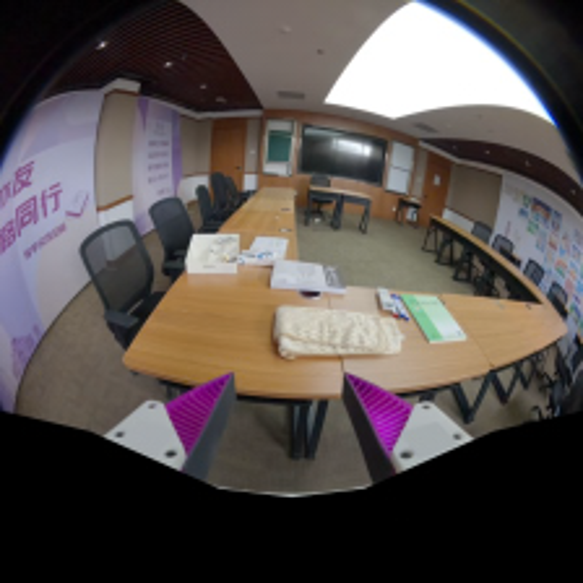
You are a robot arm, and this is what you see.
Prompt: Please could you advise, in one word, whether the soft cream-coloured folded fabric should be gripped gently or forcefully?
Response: Gently

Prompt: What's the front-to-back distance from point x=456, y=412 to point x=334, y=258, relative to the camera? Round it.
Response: 208 centimeters

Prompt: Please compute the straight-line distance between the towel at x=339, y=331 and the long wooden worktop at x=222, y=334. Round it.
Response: 33 centimeters

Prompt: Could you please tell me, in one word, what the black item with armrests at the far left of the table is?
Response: Chair

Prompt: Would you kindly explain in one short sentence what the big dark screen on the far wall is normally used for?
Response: It is normally used for showing presentations or videos to people in the room.

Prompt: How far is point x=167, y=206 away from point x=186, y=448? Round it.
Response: 186 centimeters

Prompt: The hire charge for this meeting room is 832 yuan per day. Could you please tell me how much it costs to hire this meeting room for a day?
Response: 832 yuan

